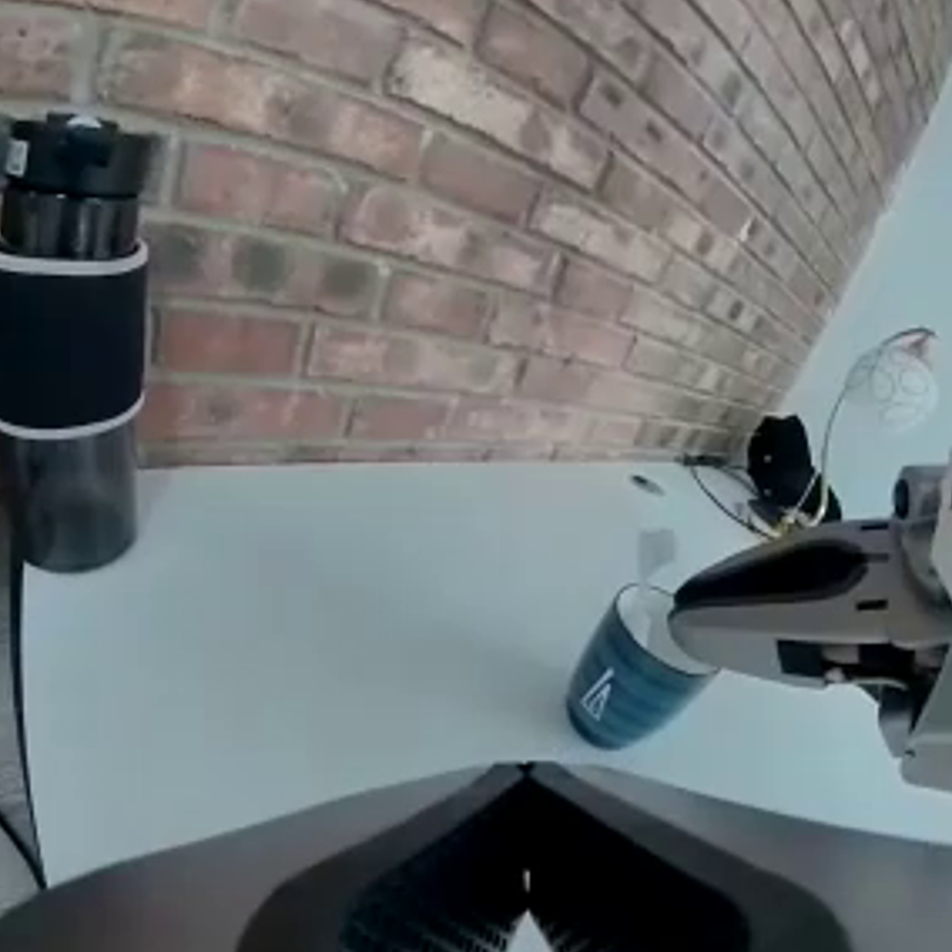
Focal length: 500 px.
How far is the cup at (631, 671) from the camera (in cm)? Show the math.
Actual size ≈ 7.2 cm
Opposite edges: (593, 633), (676, 716)
Size in the image = √((676 - 593)² + (716 - 633)²) = 117 px
Depth = focal length · actual size / size in the image = 500 · 7.2 / 117 = 30.8 cm
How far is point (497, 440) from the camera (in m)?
0.608
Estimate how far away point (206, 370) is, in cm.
34.8
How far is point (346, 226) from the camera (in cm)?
34.6
